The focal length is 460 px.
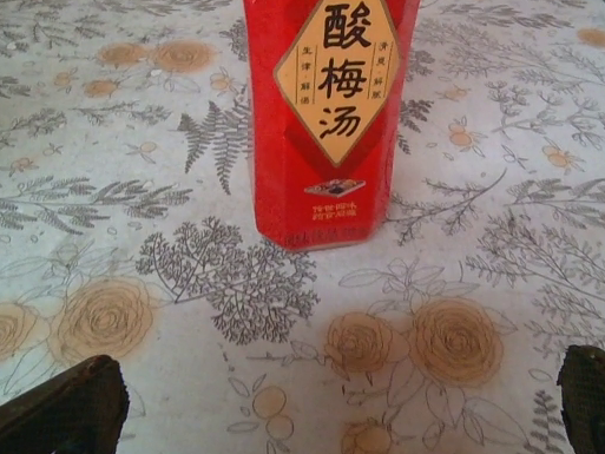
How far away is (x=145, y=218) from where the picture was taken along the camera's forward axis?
0.748ft

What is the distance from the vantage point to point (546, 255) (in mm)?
216

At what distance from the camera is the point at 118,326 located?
193mm

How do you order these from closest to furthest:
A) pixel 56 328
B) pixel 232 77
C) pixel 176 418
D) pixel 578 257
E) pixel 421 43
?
1. pixel 176 418
2. pixel 56 328
3. pixel 578 257
4. pixel 232 77
5. pixel 421 43

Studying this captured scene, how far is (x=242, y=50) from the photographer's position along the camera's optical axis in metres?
0.321

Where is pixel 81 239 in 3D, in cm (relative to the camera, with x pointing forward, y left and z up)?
(22.0, 10.2, -0.6)

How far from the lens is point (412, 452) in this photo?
0.535 ft

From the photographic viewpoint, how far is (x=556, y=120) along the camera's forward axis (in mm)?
281

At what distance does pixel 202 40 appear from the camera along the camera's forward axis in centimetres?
32.7

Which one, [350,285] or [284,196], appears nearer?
[284,196]

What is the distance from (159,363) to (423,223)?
0.136m

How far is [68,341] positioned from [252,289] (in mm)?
75

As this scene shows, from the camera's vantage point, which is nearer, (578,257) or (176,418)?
(176,418)

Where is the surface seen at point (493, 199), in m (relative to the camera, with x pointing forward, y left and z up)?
(0.238, -0.102, 0.014)

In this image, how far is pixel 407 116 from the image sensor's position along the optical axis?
279mm

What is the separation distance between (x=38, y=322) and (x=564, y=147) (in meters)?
0.288

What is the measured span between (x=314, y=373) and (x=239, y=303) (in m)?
0.044

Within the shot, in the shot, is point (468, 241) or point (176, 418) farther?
point (468, 241)

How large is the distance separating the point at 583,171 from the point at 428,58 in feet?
0.436

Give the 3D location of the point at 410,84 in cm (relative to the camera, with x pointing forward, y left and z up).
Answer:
(30.0, -7.2, 9.5)

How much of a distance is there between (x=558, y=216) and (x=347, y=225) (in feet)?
0.392

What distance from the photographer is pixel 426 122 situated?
276mm

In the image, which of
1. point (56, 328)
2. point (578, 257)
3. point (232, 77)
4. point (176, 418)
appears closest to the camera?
point (176, 418)
